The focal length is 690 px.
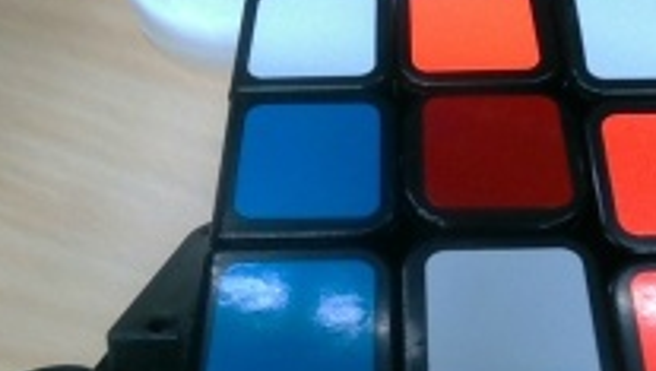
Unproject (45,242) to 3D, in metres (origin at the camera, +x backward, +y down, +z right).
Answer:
(-0.183, 0.015, -0.071)

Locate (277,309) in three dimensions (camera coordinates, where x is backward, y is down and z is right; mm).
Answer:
(-69, 12, -5)

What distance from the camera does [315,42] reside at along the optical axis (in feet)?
0.294

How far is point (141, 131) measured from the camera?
20.0 centimetres

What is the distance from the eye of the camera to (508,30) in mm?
88

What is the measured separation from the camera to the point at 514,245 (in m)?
0.069

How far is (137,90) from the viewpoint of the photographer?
208 millimetres

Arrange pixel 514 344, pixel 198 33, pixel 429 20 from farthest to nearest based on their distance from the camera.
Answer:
1. pixel 198 33
2. pixel 429 20
3. pixel 514 344

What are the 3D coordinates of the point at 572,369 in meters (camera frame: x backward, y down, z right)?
(-0.060, 0.017, 0.022)

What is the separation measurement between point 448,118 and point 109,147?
139mm

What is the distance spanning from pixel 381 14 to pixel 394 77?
0.011 meters

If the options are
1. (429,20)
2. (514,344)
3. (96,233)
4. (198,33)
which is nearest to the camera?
(514,344)

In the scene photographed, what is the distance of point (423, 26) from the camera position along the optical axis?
8.9cm

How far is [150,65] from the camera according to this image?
213mm

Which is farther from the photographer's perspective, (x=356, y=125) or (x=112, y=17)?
(x=112, y=17)

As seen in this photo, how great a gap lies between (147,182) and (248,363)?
5.15 inches

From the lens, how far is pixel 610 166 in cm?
7.3

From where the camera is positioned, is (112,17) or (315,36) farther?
(112,17)

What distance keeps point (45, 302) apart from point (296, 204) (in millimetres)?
121

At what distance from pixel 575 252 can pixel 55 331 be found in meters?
0.138

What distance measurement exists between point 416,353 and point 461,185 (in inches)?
0.77

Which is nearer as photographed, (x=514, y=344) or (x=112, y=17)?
(x=514, y=344)

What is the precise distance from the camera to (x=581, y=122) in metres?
0.079
